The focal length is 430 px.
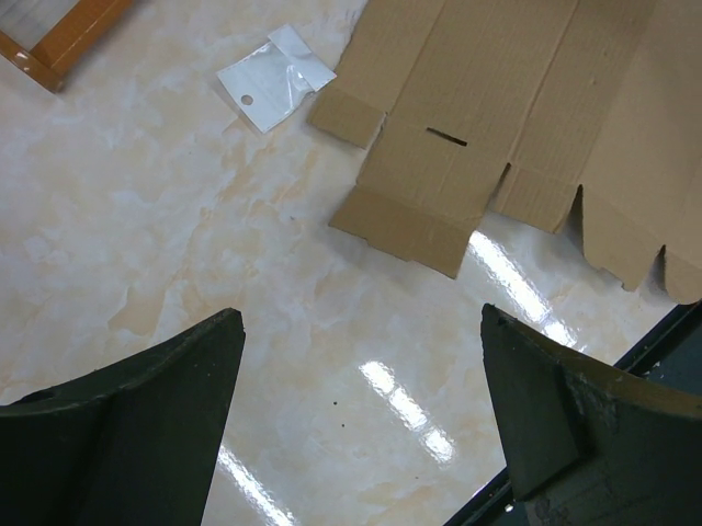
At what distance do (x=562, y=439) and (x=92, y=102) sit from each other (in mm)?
334

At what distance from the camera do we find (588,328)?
30.7 cm

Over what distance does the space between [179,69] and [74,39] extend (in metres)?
0.06

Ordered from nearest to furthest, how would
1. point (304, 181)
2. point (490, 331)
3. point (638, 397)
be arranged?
1. point (638, 397)
2. point (490, 331)
3. point (304, 181)

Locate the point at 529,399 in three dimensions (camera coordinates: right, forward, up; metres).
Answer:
(0.042, 0.105, -0.033)

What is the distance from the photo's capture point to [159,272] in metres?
0.29

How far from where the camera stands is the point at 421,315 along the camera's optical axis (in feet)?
0.98

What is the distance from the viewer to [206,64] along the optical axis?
29.7 centimetres

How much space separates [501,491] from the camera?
295 mm

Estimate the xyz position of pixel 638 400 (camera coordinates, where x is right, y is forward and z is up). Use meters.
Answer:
(0.047, 0.070, -0.023)

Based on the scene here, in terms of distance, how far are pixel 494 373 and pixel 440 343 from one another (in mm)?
168

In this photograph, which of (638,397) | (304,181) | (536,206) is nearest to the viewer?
(638,397)

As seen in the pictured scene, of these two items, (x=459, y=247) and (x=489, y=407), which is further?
(x=489, y=407)

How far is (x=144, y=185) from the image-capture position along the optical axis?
0.29 meters

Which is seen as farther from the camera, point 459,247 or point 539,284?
point 539,284

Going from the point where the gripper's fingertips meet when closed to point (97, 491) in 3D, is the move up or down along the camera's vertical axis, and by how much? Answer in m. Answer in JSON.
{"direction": "down", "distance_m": 0.018}

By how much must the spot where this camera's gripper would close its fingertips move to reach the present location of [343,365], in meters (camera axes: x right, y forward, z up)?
(-0.010, 0.142, -0.050)

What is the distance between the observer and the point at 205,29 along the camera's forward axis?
29.9 cm

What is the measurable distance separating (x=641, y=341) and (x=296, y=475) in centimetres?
26.4

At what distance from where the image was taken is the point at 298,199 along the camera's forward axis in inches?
11.67

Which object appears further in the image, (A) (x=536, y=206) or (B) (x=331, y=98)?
(B) (x=331, y=98)

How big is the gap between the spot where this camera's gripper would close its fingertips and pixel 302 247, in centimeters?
15.3

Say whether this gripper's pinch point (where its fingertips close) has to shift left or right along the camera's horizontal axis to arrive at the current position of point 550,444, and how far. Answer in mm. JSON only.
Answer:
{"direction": "right", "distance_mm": 41}

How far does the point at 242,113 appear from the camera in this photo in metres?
0.30

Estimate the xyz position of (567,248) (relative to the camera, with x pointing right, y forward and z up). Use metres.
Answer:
(0.153, 0.309, 0.011)

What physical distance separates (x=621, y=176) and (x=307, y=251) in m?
0.22

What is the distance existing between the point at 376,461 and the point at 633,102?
31.8 cm
